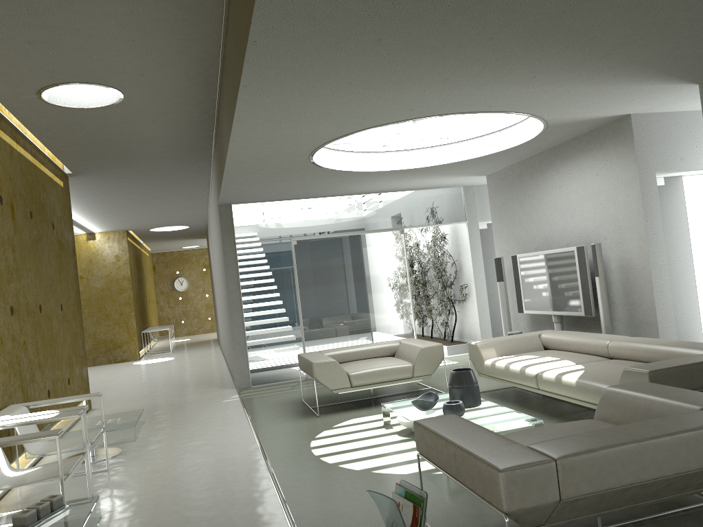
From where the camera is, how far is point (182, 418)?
23.4 ft

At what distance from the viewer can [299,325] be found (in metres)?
9.11

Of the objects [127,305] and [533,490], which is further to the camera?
[127,305]

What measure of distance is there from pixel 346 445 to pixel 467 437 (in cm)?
244

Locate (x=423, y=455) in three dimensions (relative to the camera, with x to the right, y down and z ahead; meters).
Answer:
(0.38, 1.02, 3.23)

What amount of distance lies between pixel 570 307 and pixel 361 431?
118 inches

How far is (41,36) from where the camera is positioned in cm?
422

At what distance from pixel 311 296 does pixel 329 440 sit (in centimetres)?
396

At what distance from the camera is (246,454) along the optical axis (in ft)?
17.1

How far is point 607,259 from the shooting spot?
21.6 ft

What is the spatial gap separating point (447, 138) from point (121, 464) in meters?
5.07

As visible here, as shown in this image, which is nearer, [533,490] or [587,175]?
[533,490]

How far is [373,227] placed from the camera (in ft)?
31.1

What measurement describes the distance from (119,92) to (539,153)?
4.94 metres

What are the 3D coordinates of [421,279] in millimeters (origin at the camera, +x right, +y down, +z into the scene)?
(1402, 321, 12126)

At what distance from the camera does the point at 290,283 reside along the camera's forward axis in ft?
29.9

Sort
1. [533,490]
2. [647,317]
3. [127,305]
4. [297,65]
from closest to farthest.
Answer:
[533,490] < [297,65] < [647,317] < [127,305]

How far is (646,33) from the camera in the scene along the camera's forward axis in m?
3.82

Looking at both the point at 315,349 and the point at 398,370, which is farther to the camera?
the point at 315,349

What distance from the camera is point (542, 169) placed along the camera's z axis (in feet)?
25.0

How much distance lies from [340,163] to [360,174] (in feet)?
1.82

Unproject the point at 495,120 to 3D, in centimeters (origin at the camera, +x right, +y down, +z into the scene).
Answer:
(161, -160, 681)

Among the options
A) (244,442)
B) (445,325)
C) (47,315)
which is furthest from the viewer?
(445,325)
